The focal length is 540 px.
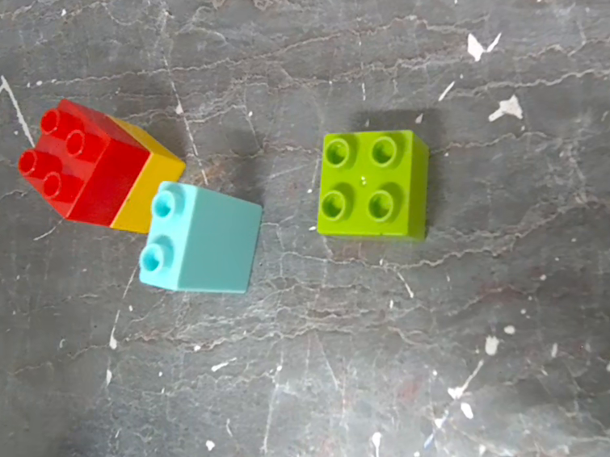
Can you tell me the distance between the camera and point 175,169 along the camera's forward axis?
227 millimetres

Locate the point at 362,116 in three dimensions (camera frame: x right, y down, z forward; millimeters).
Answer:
(22, -39, 197)

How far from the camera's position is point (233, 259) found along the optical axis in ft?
0.67

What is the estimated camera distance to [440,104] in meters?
0.18

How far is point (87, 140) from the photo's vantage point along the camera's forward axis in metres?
0.20

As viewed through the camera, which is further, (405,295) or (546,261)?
(405,295)

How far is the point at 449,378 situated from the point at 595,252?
5.9cm

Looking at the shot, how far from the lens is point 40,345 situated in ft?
0.85

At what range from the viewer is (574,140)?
0.520 feet

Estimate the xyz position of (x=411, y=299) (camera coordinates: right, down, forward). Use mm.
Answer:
(37, 22, 180)

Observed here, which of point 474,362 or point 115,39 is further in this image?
point 115,39

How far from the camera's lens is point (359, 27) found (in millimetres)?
202

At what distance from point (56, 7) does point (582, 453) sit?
0.29 metres

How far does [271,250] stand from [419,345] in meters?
0.07

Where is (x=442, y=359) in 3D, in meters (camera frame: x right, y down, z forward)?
(0.045, 0.039, 0.173)

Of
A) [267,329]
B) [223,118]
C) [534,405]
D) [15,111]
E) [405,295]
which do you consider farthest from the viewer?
[15,111]

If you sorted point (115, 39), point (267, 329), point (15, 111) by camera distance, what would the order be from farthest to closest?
1. point (15, 111)
2. point (115, 39)
3. point (267, 329)

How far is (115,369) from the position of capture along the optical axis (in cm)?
23.8

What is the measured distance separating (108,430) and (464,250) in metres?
0.16

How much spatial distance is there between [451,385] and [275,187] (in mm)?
94

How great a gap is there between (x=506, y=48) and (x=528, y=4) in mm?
16

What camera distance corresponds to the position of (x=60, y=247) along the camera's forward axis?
0.26 m

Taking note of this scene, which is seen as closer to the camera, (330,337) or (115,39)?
(330,337)
